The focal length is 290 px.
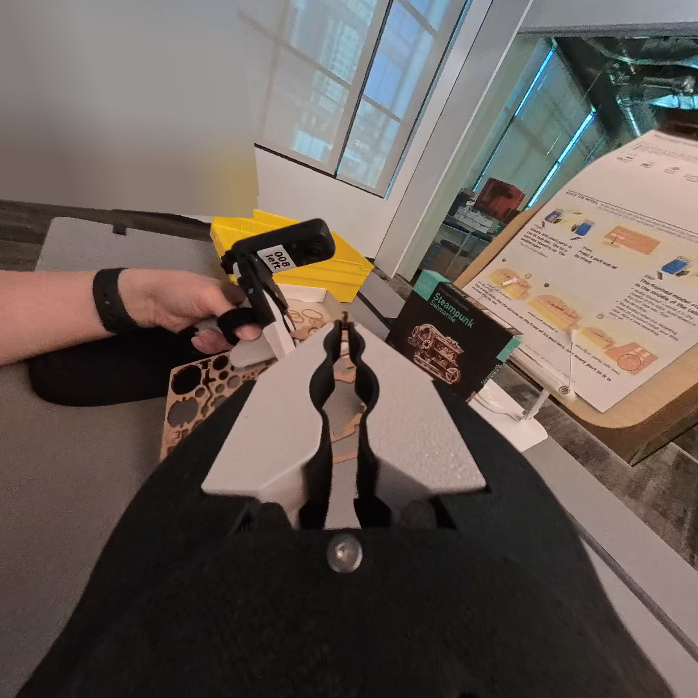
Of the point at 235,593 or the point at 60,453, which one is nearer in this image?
the point at 235,593

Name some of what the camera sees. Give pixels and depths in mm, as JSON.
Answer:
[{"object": "spent parts sheet", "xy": [196, 393], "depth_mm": 265}, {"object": "dark kit box", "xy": [449, 340], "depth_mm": 480}, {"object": "standing instruction board", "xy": [604, 283], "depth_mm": 420}]

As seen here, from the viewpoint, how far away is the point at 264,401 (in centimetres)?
8.7

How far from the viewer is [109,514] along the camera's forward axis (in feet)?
0.730

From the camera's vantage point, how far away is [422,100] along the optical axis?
116.28 inches

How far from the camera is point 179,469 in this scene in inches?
2.69

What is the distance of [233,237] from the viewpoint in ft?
2.134

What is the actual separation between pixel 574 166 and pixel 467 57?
3.202m

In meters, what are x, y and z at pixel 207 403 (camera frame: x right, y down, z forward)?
(-0.127, 0.049, 0.262)

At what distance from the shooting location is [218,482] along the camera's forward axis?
6.6 centimetres

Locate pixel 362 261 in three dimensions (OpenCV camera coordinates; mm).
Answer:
(32, -199, 669)

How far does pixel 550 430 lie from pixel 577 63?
4.226 m

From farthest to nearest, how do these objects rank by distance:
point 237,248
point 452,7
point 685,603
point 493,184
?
1. point 493,184
2. point 452,7
3. point 685,603
4. point 237,248

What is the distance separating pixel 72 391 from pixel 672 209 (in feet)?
2.443

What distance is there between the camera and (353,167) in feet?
9.995

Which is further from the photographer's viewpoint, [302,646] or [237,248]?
[237,248]

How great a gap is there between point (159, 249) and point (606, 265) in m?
0.752

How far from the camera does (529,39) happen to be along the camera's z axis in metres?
2.641
